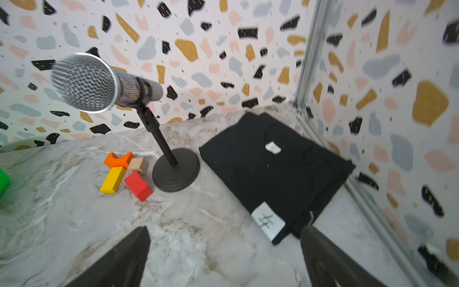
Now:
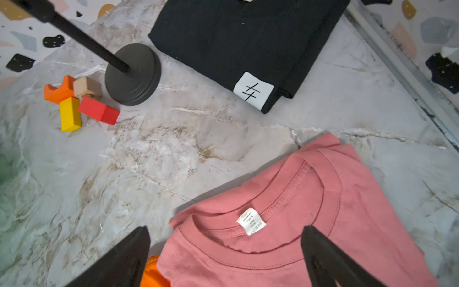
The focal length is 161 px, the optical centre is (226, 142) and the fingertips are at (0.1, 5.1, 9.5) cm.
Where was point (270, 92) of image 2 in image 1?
[282, 228]
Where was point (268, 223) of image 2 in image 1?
out of view
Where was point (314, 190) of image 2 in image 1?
out of view
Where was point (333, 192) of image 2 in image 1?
out of view
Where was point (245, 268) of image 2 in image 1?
out of view
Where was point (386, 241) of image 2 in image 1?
out of view
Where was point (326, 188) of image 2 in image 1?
out of view
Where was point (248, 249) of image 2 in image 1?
out of view
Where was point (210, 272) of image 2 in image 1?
out of view
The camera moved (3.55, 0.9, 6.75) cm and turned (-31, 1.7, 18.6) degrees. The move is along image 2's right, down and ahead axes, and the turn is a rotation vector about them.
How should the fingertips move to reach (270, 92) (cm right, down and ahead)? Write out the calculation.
Match in image 1: (282, 228)
Lens distortion: small, but non-square pixels can throw off triangulation
Depth by eye ~ 22.7 cm
Right of the camera ~ 6.3 cm
Down from the camera ~ -6.5 cm
From the fingertips = (right, down, depth) - fingertips = (6.3, -6.5, 22.7) - (0.1, 5.1, 9.5) = (6.2, -11.6, 13.2) cm
Between the fingers? no
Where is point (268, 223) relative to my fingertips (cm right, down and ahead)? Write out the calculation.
Match in image 1: out of view, so can't triangulate
Depth by eye ~ 19.5 cm
Right of the camera ~ 5.1 cm
Down from the camera ~ 9.2 cm
From the fingertips = (right, down, depth) - fingertips = (5.1, 9.2, 19.5) - (0.1, 5.1, 9.5) = (5.0, 4.1, 10.0) cm
Between the fingers? no
